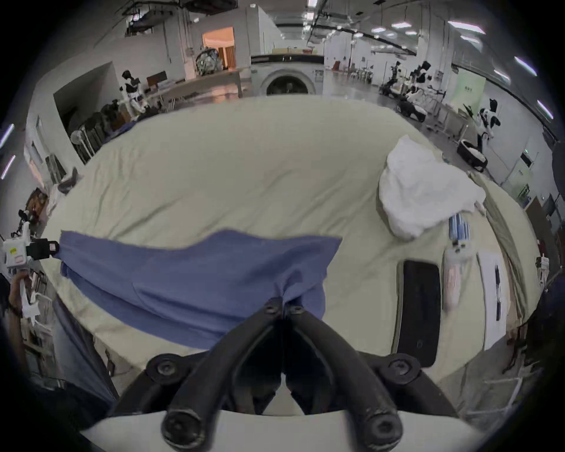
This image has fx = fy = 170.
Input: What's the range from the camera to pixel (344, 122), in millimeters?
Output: 471 mm
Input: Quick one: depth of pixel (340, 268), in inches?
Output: 8.2 in
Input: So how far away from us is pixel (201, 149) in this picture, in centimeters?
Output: 39.9 cm
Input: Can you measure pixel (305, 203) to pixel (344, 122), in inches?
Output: 16.0 in
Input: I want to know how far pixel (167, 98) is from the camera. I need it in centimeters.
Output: 100.3 cm
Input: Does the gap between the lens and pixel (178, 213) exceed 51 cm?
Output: No
